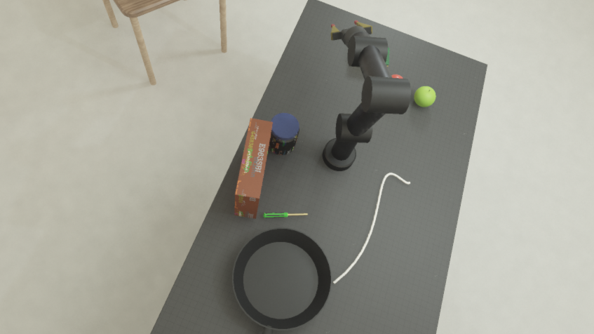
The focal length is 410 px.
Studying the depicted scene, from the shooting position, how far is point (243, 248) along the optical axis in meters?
0.997

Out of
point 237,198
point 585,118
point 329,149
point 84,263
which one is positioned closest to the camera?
point 237,198

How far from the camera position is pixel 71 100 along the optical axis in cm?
182.4

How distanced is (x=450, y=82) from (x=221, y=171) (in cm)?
98.2

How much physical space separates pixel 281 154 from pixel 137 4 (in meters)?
0.860

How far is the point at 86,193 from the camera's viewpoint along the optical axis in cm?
167.3

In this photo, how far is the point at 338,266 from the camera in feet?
3.467

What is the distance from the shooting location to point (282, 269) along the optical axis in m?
1.030

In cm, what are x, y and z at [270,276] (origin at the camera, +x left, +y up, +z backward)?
(6.6, -27.1, -101.9)

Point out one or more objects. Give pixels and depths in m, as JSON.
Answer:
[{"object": "pan", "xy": [281, 280], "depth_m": 1.019}, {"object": "box", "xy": [252, 168], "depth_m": 0.954}, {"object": "jar", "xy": [283, 133], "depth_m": 1.068}]

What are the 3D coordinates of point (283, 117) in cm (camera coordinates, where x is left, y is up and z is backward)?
(3.5, 13.0, -108.7)

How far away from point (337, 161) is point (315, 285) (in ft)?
1.106

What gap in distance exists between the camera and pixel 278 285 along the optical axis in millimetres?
1013

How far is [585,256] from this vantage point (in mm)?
1877

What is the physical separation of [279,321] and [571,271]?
1.528 m

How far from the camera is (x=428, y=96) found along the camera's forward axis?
1.242 meters

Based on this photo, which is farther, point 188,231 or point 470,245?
point 470,245

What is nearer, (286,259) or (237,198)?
(237,198)
